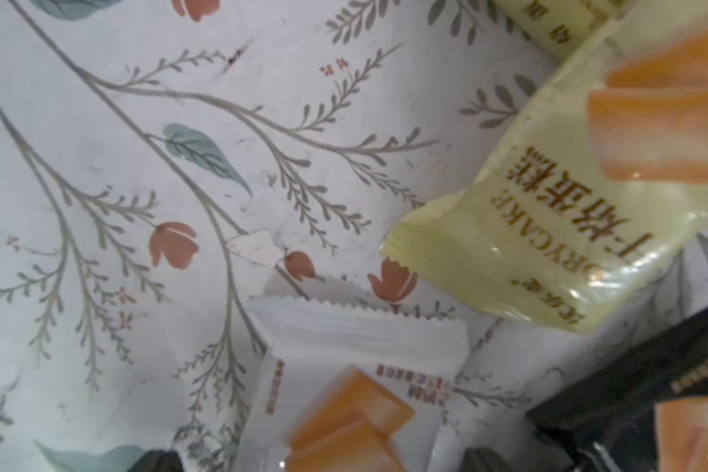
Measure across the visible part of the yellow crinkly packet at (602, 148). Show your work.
True size ≈ 3.8 cm
Edges: (543, 86), (689, 238)
Size in the image = √((689 - 543)² + (238 - 86)²) = 211 px
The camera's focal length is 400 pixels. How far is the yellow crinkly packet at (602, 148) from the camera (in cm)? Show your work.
Depth = focal length · true size / size in the image = 400 · 3.8 / 211 = 7.2 cm
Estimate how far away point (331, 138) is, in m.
0.10
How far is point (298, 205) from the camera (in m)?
0.10
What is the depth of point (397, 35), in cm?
9.6
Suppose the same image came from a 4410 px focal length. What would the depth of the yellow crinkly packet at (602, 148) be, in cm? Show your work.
Depth = focal length · true size / size in the image = 4410 · 3.8 / 211 = 79.4 cm
